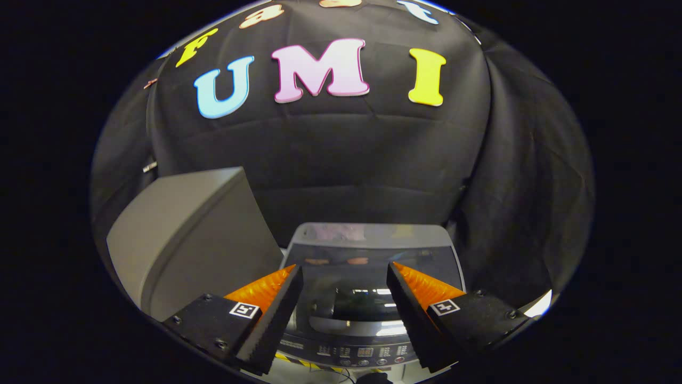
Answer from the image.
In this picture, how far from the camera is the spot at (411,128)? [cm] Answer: Approximately 49.2 centimeters
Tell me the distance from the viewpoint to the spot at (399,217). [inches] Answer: Approximately 27.6 inches
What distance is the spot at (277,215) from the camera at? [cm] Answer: Approximately 68.7 centimeters
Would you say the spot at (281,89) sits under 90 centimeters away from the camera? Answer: Yes
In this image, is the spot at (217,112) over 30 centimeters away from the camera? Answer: Yes
